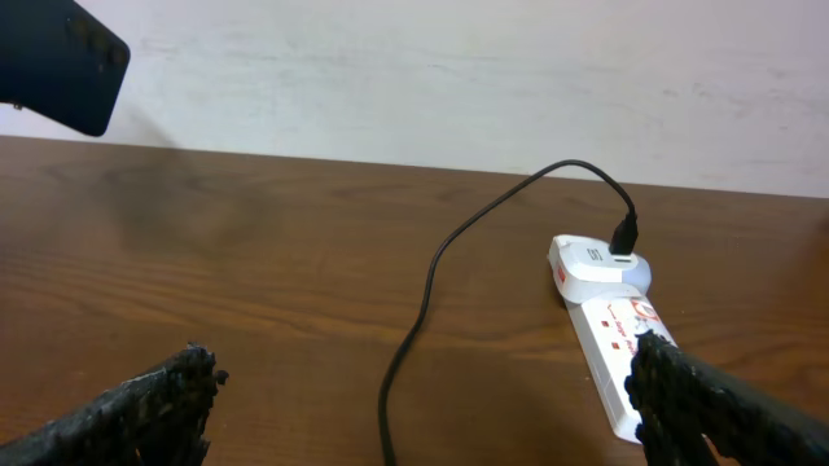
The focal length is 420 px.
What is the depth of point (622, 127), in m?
0.561
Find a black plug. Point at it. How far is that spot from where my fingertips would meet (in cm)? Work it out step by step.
Where the fingertips would meet: pixel (409, 385), depth ≈ 9.5 cm
Black plug: pixel (626, 233), depth ≈ 32.6 cm
Ahead = object depth - fingertip depth = 32.6 - 9.5 = 23.1 cm
Right of the fingertips ≈ 16.8 cm
Down from the fingertips ≈ -3.3 cm
Straight-line distance = sqrt(ahead^2 + right^2 + down^2) = sqrt(23.1^2 + 16.8^2 + (-3.3)^2) = 28.8 cm
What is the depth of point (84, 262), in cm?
39.2
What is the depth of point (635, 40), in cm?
50.7
